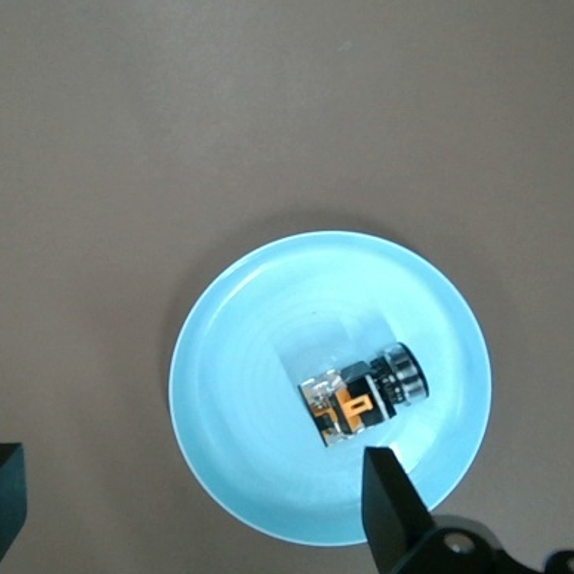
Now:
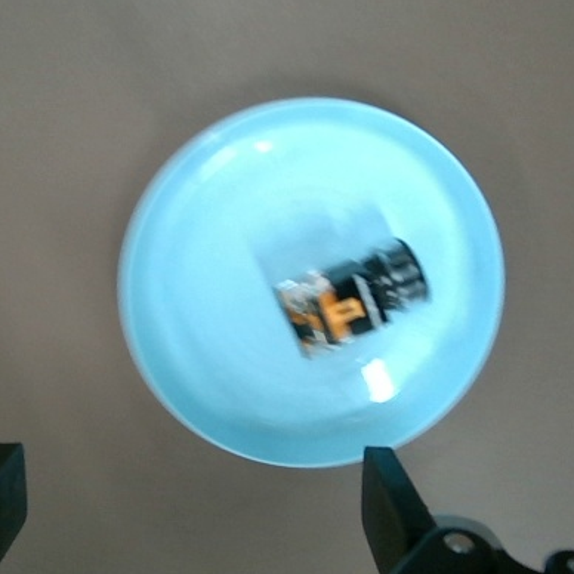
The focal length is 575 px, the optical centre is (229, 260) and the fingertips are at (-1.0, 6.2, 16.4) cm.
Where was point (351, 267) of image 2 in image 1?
[362, 367]
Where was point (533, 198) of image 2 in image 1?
[513, 307]
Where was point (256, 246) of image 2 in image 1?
[281, 349]
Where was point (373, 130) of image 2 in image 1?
[376, 253]
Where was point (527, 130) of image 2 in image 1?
[503, 251]
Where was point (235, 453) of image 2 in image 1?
[264, 532]
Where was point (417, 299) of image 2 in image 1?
[419, 394]
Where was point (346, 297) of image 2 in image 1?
[359, 394]
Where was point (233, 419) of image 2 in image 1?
[262, 502]
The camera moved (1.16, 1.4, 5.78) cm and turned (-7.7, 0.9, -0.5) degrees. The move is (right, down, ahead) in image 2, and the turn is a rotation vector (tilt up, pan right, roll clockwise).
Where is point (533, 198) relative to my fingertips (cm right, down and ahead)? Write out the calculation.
Same point in image 1: (513, 307)
Lens distortion: small
With the camera's turn undone = (513, 307) rotated by (7.7, -0.9, 0.5) degrees = (501, 232)
Parallax in y = 232 - 198 = 34 px
Pixels from centre = 232 - 260 = -28 px
Depth = (focal length * move down - pixels from centre * move ahead) / parallax = (575 * 1.4 - (-28) * 5.78) / 34 = (805 - (-161.84)) / 34 = 966.84 / 34 = 28.4 cm
Right of the camera = (x - centre x) * depth / focal length = (533 - 229) * 28.4 / 575 = 15.0 cm
Down from the camera = (y - centre y) * depth / focal length = (198 - 260) * 28.4 / 575 = -3.1 cm
Offset = (right, down, depth) - fingertips = (15.0, -3.1, 28.4) - (-1.0, 6.2, 16.4) = (16.0, -9.3, 12.0) cm
Between the fingers? no
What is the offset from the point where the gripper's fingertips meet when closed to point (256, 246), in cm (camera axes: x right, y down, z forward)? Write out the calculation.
Same point in image 1: (281, 349)
Lens distortion: small
With the camera's turn undone = (281, 349) rotated by (7.7, -0.9, 0.5) degrees = (271, 271)
Parallax in y = 271 - 246 = 25 px
Pixels from centre = 271 - 260 = 11 px
Depth = (focal length * move down - pixels from centre * move ahead) / parallax = (575 * 1.4 - 11 * 5.78) / 25 = (805 - 63.58) / 25 = 741.42 / 25 = 29.7 cm
Right of the camera = (x - centre x) * depth / focal length = (256 - 229) * 29.7 / 575 = 1.4 cm
Down from the camera = (y - centre y) * depth / focal length = (246 - 260) * 29.7 / 575 = -0.7 cm
Offset = (right, down, depth) - fingertips = (1.4, -0.7, 29.7) - (-1.0, 6.2, 16.4) = (2.4, -6.9, 13.3) cm
Between the fingers? no
